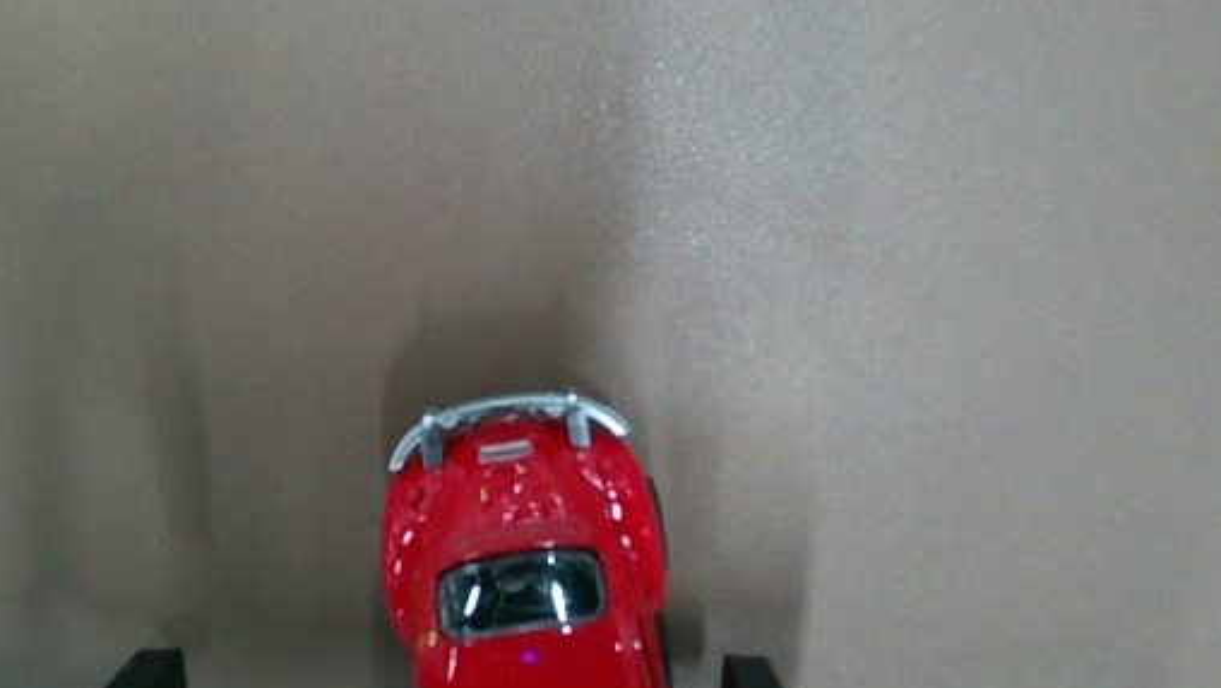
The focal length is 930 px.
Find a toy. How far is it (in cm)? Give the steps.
Position in the image: (522, 537)
Opposite edges: (413, 677), (662, 648)
Span in pixels = √((662 − 413)² + (677 − 648)²) = 251 px
Actual span ≈ 3.7 cm
Distance from the camera = focal length × actual span / span in pixels = 930 × 3.7 / 251 = 13.7 cm
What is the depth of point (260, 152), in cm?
15.7
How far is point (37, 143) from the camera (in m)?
0.157
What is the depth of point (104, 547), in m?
0.167
